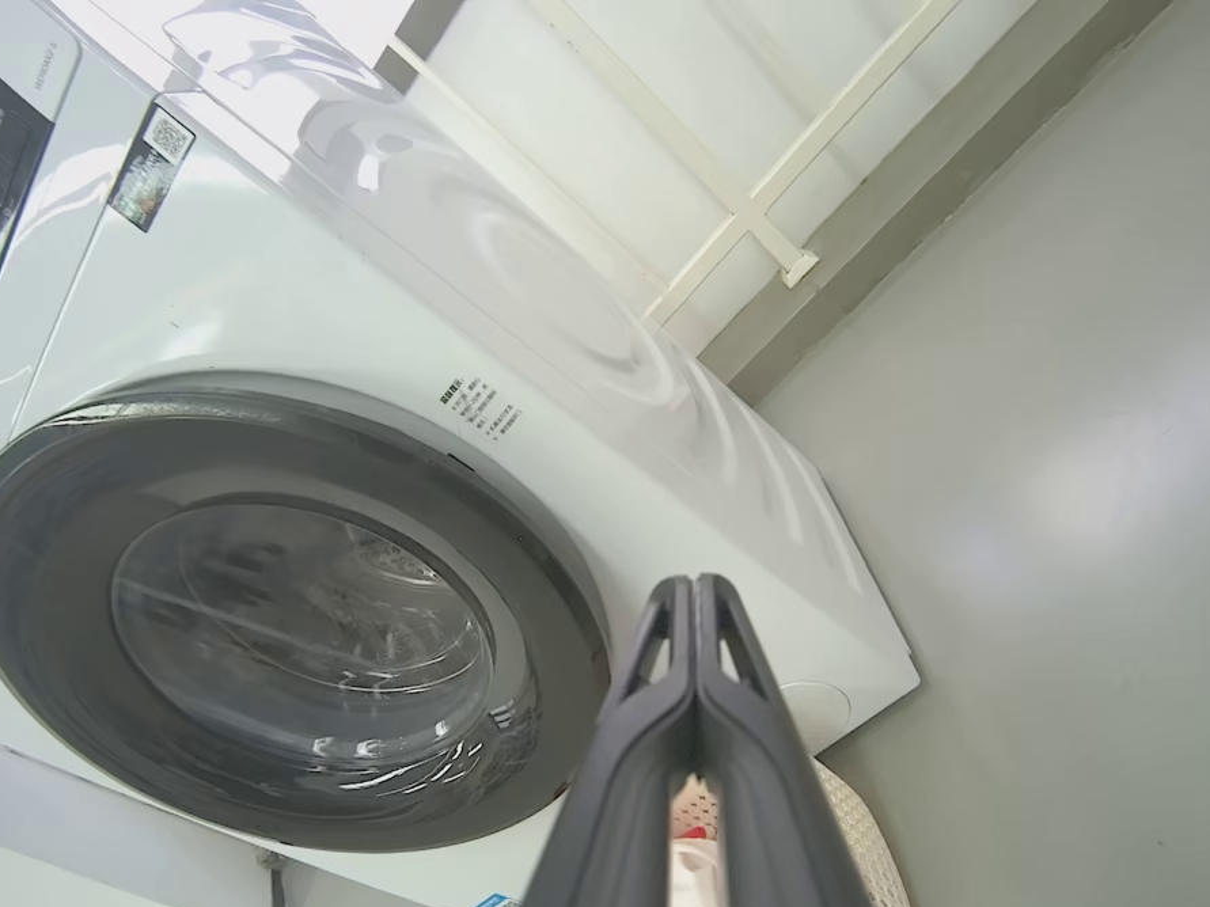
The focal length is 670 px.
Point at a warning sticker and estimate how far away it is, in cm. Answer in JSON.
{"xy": [471, 398], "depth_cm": 43.2}
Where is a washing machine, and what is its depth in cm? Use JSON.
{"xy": [272, 473], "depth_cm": 42.4}
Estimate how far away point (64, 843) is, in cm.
121.9
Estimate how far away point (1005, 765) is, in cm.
50.9
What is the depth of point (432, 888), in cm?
71.4
